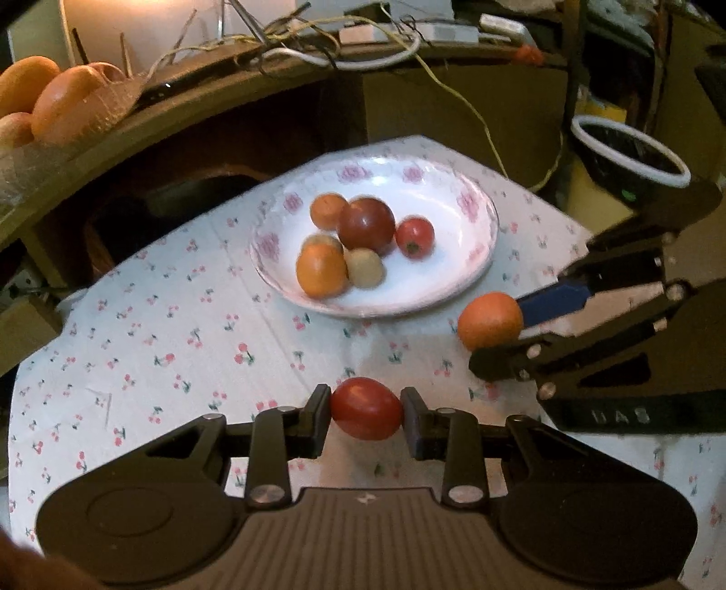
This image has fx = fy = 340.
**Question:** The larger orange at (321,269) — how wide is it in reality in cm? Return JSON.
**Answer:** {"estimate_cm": 3.1}

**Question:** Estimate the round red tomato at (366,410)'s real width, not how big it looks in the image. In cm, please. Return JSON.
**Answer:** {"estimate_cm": 3.3}

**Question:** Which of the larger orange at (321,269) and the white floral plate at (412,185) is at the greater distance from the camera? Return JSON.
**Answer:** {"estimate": "white floral plate"}

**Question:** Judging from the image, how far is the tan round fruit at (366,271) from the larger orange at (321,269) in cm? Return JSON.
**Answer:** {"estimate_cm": 3.1}

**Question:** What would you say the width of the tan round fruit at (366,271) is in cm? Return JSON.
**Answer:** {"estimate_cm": 2.4}

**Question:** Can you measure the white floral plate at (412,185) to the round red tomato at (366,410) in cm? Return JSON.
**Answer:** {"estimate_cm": 21.6}

